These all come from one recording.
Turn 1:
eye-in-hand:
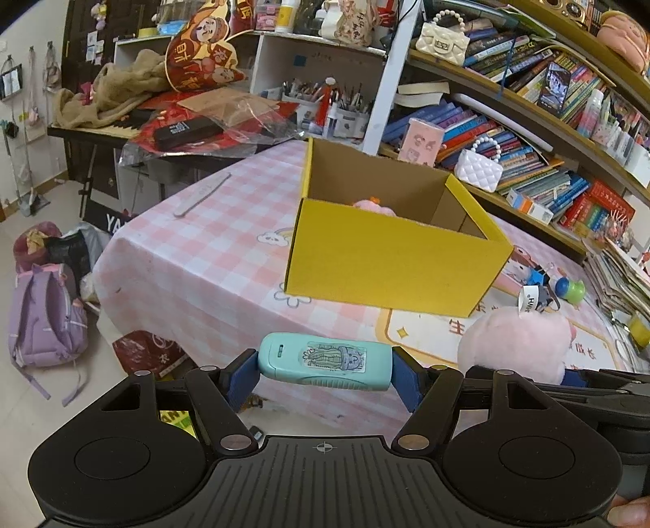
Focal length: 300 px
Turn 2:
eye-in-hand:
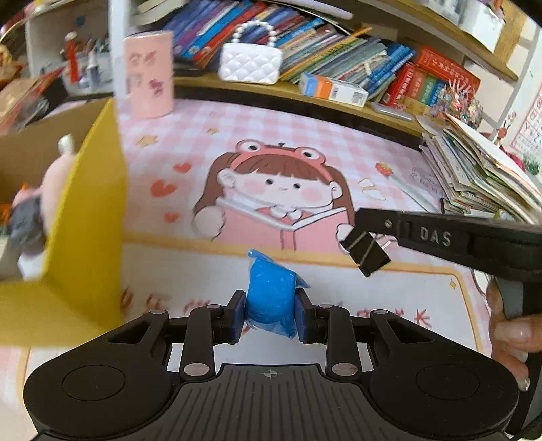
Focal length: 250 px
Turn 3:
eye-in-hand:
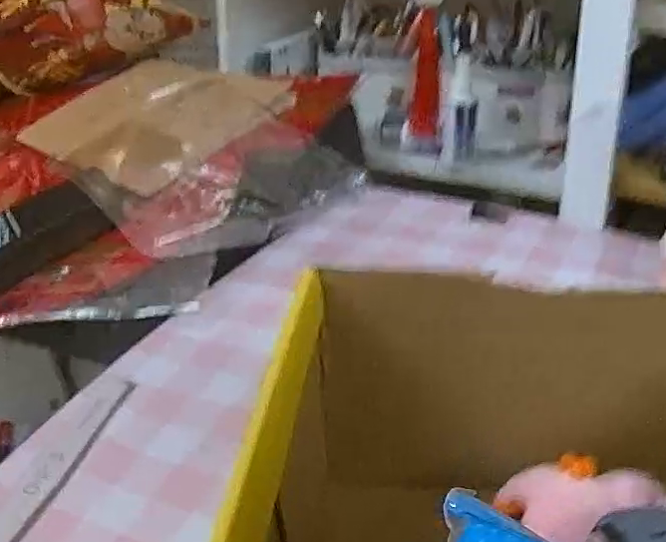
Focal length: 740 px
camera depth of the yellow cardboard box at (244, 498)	19 centimetres
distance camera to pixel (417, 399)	31 centimetres
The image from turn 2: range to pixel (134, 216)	25 centimetres
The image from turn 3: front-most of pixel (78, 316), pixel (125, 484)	pixel (125, 484)
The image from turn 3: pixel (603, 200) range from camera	59 centimetres
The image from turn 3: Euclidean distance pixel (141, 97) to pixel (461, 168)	33 centimetres
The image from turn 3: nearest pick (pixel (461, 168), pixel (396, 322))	pixel (396, 322)
